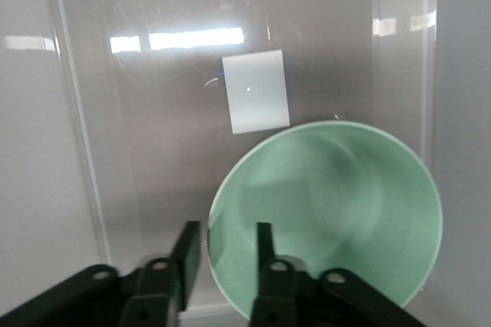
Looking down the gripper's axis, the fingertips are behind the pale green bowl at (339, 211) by 5.0 cm.
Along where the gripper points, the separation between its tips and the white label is 3.9 cm.
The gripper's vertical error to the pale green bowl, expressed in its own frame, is 0.4 cm up.
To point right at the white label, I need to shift 1.6 cm to the right and 8.2 cm up.
